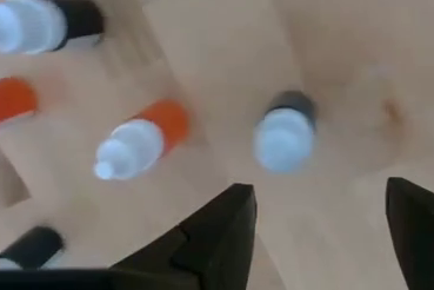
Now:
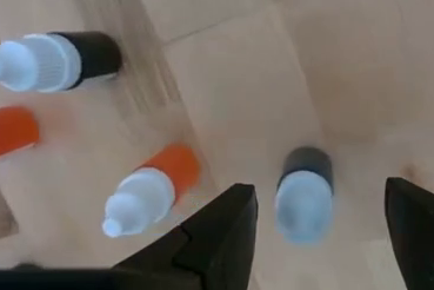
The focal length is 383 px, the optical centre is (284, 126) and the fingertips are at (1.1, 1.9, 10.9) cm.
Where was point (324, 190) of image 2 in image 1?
[305, 126]
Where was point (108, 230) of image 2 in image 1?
[100, 173]
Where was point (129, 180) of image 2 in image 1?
[120, 130]
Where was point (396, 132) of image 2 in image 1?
[374, 70]
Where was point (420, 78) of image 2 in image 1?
[393, 14]
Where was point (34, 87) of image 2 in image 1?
[21, 47]
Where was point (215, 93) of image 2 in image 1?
[196, 46]
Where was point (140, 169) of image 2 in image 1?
[130, 120]
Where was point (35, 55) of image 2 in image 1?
[18, 14]
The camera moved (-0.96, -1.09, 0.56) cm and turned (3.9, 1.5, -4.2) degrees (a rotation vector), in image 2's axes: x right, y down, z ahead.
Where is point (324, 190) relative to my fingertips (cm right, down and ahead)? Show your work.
In image 1: (305, 126)
Lens distortion: small
Corrected for the turn = (305, 126) rotated by (-3.9, -1.5, 4.2) degrees = (294, 153)
Shift in y = 153 − 190 = -37 px
Pixels from centre = 153 − 126 = 27 px
Depth = (focal length × move down − pixels from centre × move ahead) / shift = (383 × (-1.09) − 27 × 0.56) / (-37) = (-417.47 − 15.12) / (-37) = -432.59 / (-37) = 11.7 cm
Right of the camera = (x − centre x) × depth / focal length = (324 − 284) × 11.7 / 383 = 1.2 cm
Down from the camera = (y − centre y) × depth / focal length = (190 − 126) × 11.7 / 383 = 2.0 cm
From the fingertips = (right, down, depth) − fingertips = (1.2, 2.0, 11.7) − (1.1, 1.9, 10.9) = (0.1, 0.1, 0.8) cm
If I closed now, would that point be between the fingertips? maybe
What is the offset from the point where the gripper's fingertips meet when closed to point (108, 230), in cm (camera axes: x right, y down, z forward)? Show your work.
In image 1: (100, 173)
Lens distortion: small
Corrected for the turn = (100, 173) rotated by (-3.9, -1.5, 4.2) degrees = (82, 186)
Shift in y = 186 − 230 = -44 px
Pixels from centre = 186 − 126 = 60 px
Depth = (focal length × move down − pixels from centre × move ahead) / shift = (383 × (-1.09) − 60 × 0.56) / (-44) = (-417.47 − 33.6) / (-44) = -451.07 / (-44) = 10.3 cm
Right of the camera = (x − centre x) × depth / focal length = (108 − 284) × 10.3 / 383 = -4.7 cm
Down from the camera = (y − centre y) × depth / focal length = (230 − 126) × 10.3 / 383 = 2.8 cm
From the fingertips = (right, down, depth) − fingertips = (-4.7, 2.8, 10.3) − (1.1, 1.9, 10.9) = (-5.8, 0.9, -0.6) cm
If I closed now, would that point be between the fingertips? no
